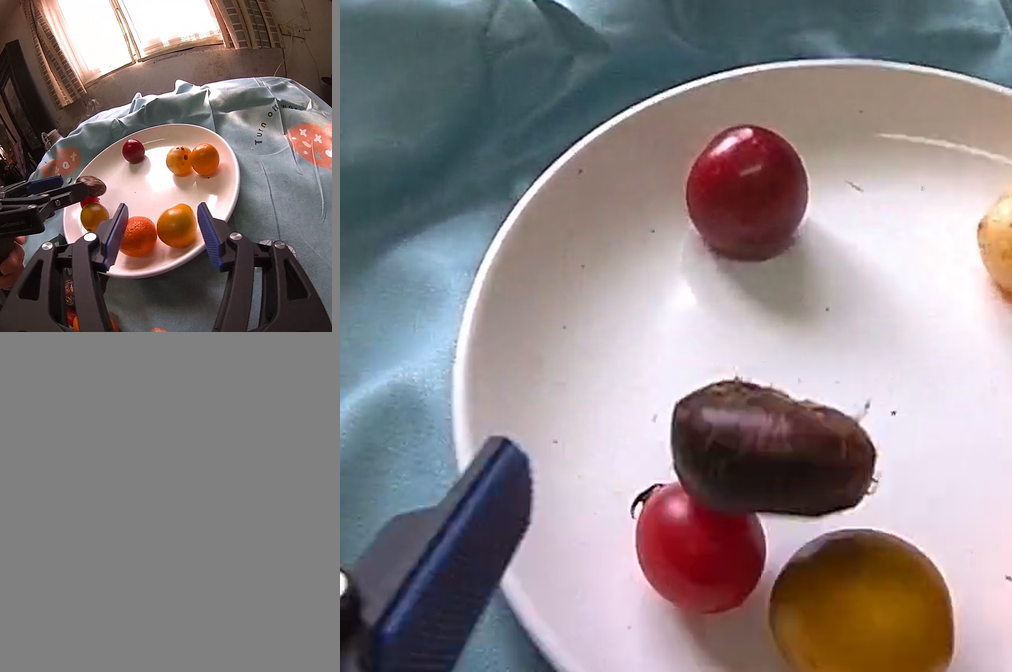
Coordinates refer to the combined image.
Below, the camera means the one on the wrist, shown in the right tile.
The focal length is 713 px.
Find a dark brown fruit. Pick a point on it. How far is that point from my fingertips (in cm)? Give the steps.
Where the fingertips would meet: pixel (778, 434), depth ~ 13.1 cm
Dark brown fruit: pixel (775, 449), depth ~ 12.6 cm
Forward = object depth - fingertip depth = 12.6 - 13.1 = -0.5 cm
Right of the fingertips ~ -0.1 cm
Down from the fingertips ~ 0.2 cm
Distance = sqrt(forward**2 + right**2 + down**2) = sqrt((-0.5)**2 + (-0.1)**2 + 0.2**2) = 0.5 cm
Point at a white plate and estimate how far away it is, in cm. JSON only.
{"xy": [572, 280], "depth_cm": 20.4}
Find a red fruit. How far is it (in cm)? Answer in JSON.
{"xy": [700, 548], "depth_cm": 14.4}
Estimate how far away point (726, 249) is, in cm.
22.7
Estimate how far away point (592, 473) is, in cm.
17.4
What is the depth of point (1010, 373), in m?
0.215
